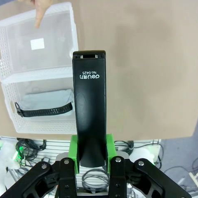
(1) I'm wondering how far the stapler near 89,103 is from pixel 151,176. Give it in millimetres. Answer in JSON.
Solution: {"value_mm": 72}
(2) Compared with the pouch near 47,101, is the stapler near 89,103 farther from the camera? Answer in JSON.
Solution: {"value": false}
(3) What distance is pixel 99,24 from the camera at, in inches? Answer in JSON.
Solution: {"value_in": 17.1}
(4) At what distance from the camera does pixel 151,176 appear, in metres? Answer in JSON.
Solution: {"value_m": 0.087}
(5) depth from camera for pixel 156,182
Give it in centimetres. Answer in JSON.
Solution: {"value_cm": 8.0}
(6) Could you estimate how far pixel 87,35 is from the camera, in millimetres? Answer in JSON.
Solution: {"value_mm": 450}
